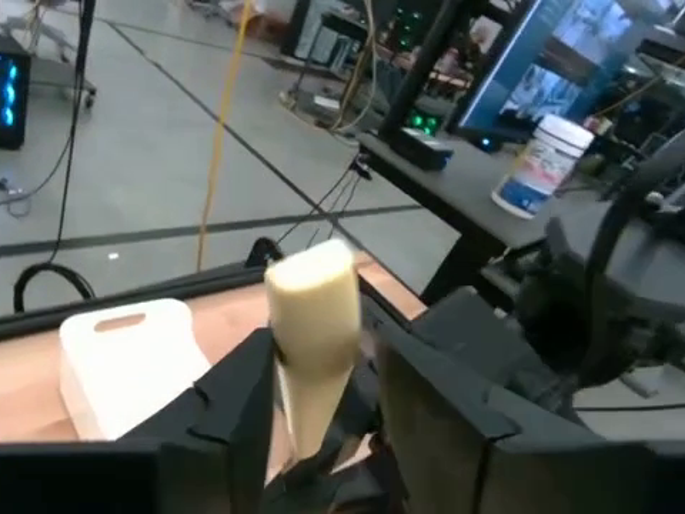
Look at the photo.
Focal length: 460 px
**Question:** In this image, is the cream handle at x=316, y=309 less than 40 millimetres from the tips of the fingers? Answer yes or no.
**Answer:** yes

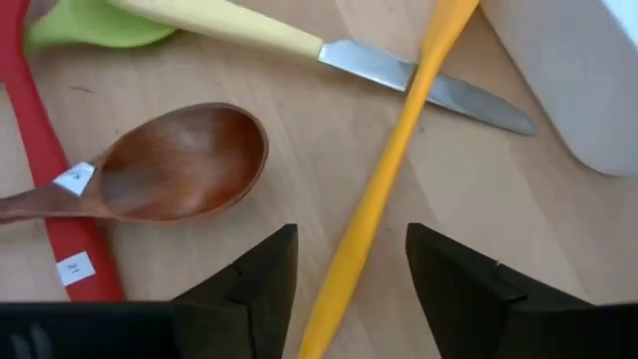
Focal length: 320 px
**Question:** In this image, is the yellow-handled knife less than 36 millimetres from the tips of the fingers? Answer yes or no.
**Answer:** no

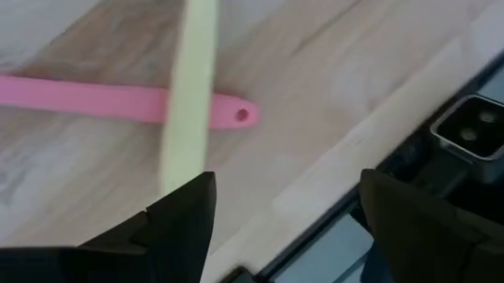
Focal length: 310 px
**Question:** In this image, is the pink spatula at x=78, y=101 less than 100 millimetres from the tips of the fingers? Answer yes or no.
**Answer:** yes

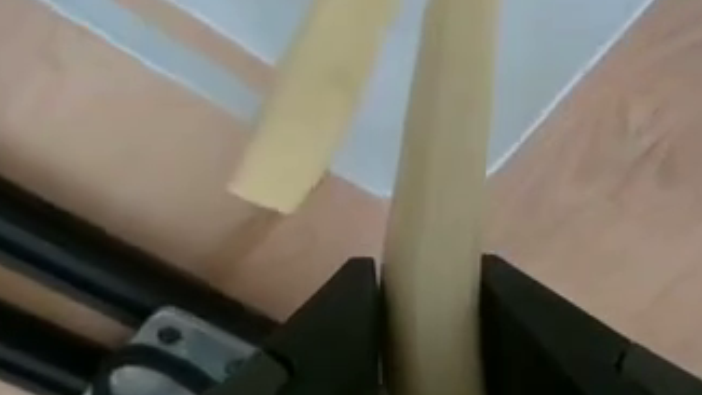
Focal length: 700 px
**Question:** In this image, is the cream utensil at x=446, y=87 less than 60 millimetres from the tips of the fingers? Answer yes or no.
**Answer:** yes

